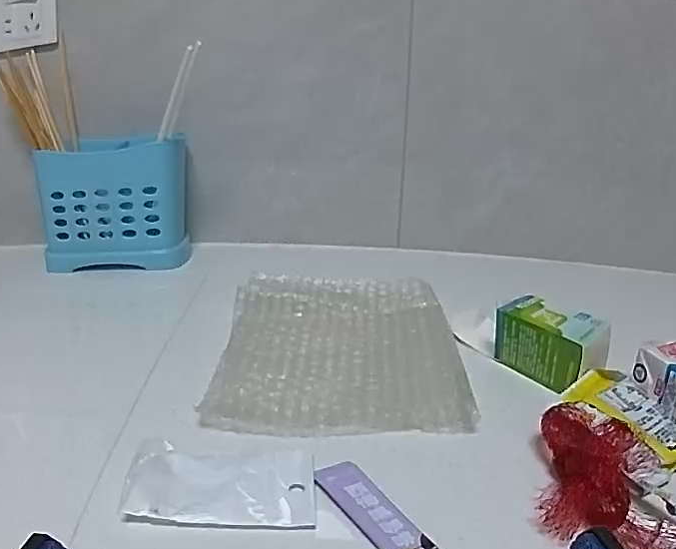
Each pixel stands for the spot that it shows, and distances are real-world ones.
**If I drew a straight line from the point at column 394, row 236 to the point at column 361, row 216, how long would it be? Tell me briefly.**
Around 43mm.

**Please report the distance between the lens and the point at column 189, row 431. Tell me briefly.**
It's 358mm away.

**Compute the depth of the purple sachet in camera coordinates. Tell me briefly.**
Approximately 284mm.

